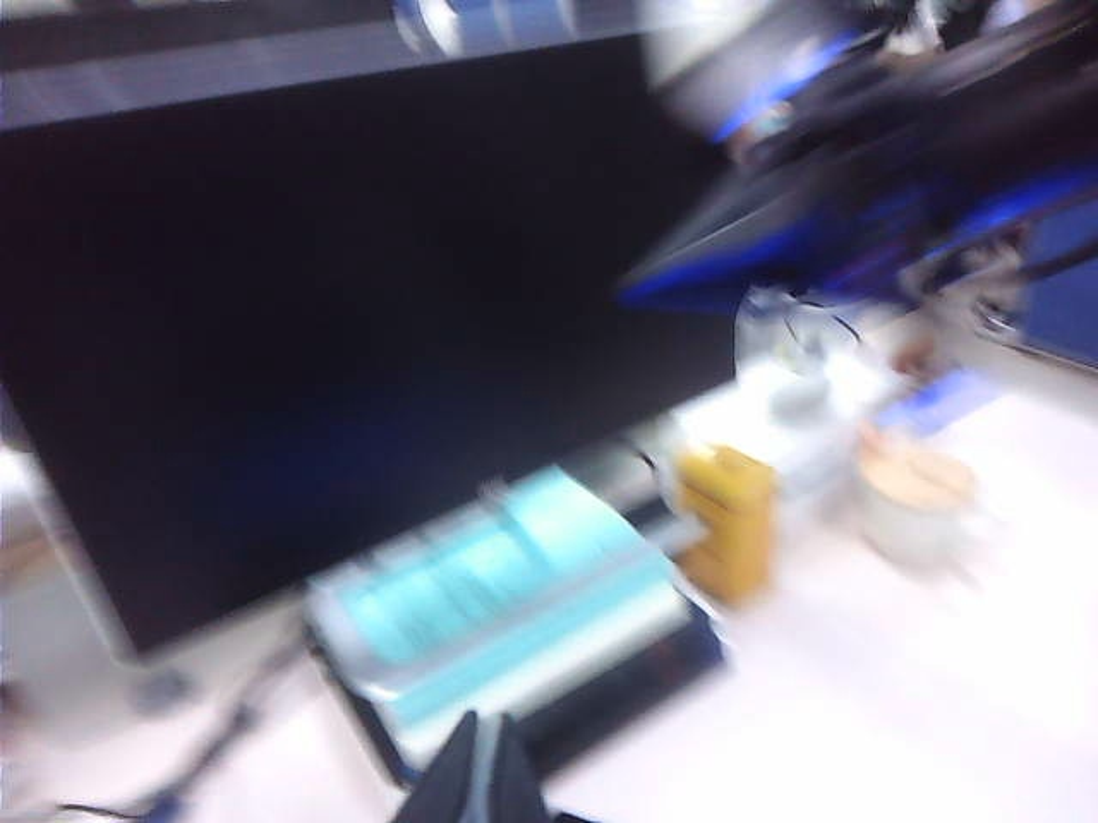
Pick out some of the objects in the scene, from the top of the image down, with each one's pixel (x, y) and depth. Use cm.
black monitor: [249, 345]; 45.5 cm
yellow box: [731, 492]; 66.7 cm
white mug: [917, 503]; 71.5 cm

